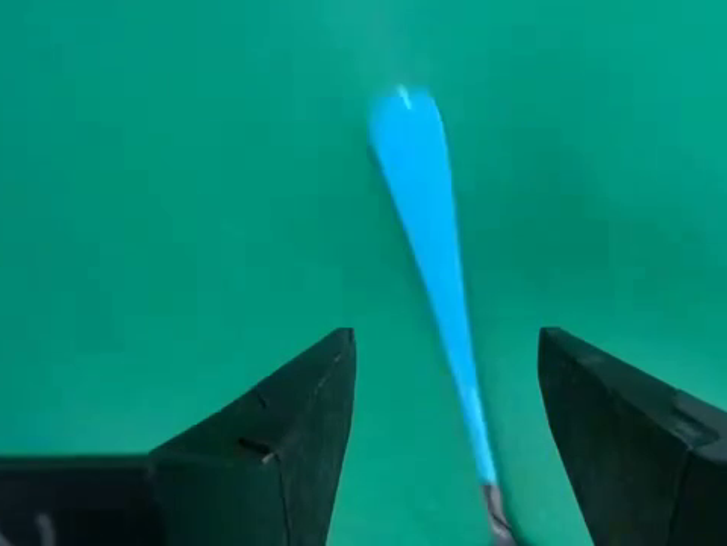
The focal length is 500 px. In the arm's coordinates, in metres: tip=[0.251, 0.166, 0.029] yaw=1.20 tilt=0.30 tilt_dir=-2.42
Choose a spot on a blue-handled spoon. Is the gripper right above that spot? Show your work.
Blue-handled spoon: pixel (430, 258)
Spot straight below the gripper: (479, 308)
Offset right in the picture: about -0.015 m
Offset up in the picture: about 0.014 m
Picture right, in the arm's axes = (cos(yaw), sin(yaw)) = (cos(1.20), sin(1.20)) = (0.362, 0.932)
Picture up, in the arm's axes = (-sin(yaw), cos(yaw)) = (-0.932, 0.362)
Move = offset right * picture right + offset up * picture up = -0.015 * (0.362, 0.932) + 0.014 * (-0.932, 0.362) = (-0.018, -0.009) m
New position = tip + move = (0.251, 0.166) + (-0.018, -0.009) = (0.233, 0.157) m
Distance to move = sqrt((-0.018)^2 + (-0.009)^2) = 0.02012 m
Lined up (within 0.02 m)? 0.02012 >= 0.02, so no
